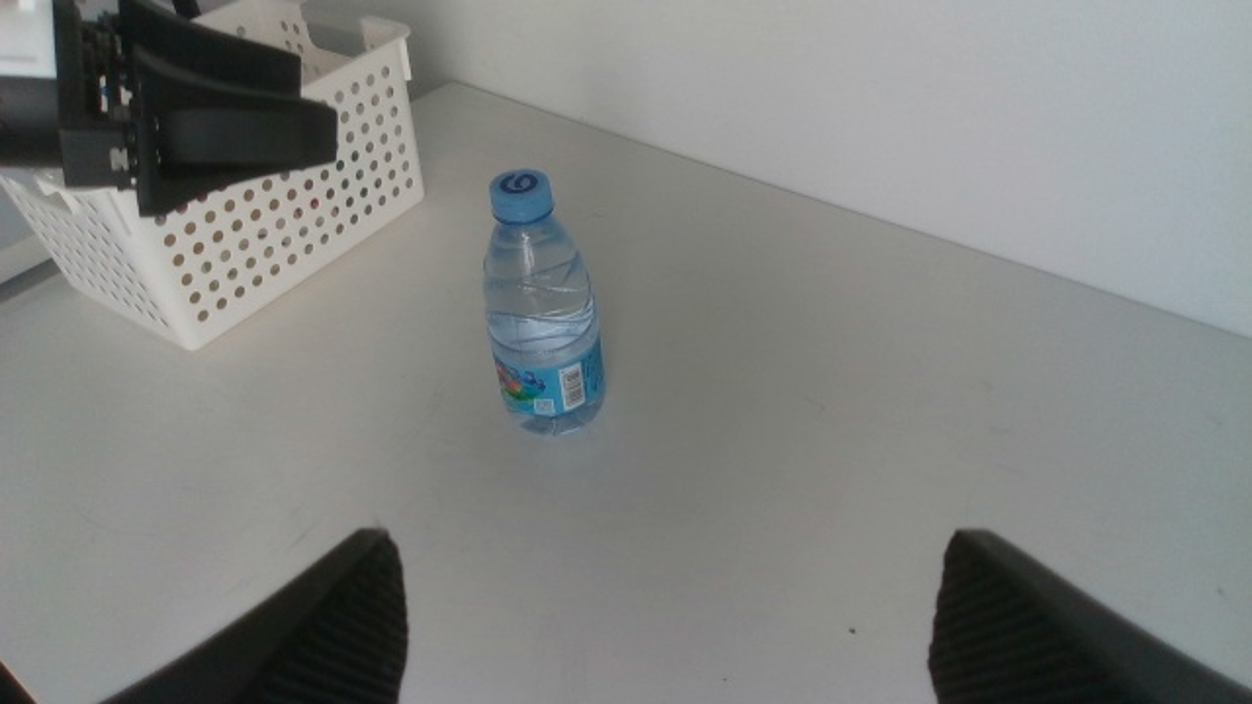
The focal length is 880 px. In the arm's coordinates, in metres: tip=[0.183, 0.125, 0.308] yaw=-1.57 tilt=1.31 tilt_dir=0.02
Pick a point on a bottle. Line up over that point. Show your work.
Bottle: pixel (544, 313)
Going straight down, the gripper lands: below the picture
Error right in the picture ≈ -0.062 m
Error up in the picture ≈ 0.324 m
Picture right, in the arm's axes = (cos(yaw), sin(yaw)) = (cos(-1.57), sin(-1.57)) = (0.001, -1.000)
Picture up, in the arm's axes = (-sin(yaw), cos(yaw)) = (1.000, 0.001)
Move = error right × picture right + error up × picture up = -0.062 × (0.001, -1.000) + 0.324 × (1.000, 0.001) = (0.324, 0.062) m
New position = tip + move = (0.183, 0.125) + (0.324, 0.062) = (0.507, 0.187) m
Length of the move = √(0.324² + 0.062²) = 0.330 m
Lined up before moving (within 0.02 m)? 0.330 ≥ 0.02, so no
